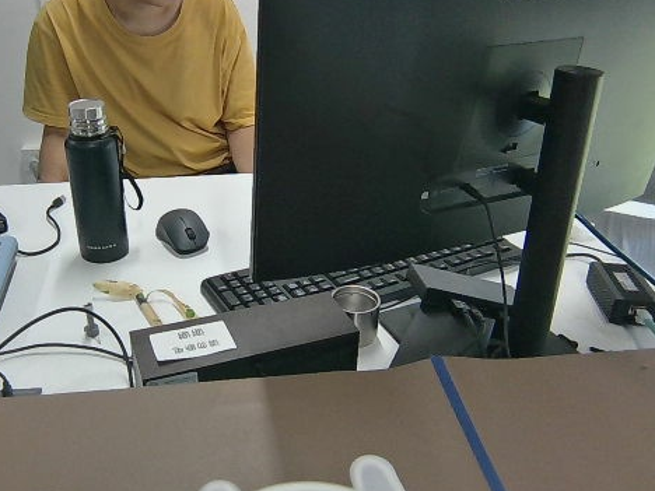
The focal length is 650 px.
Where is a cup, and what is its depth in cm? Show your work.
Pixel: (356, 300)
Edge pixels: (350, 285), (375, 333)
Size in the image = √((375 − 350)² + (333 − 285)²) = 54 px
Actual size ≈ 6.5 cm
Distance = focal length × actual size / size in the image = 650 × 6.5 / 54 = 78.2 cm
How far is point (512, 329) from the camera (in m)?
0.659
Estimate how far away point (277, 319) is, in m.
0.689
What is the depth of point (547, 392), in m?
0.532
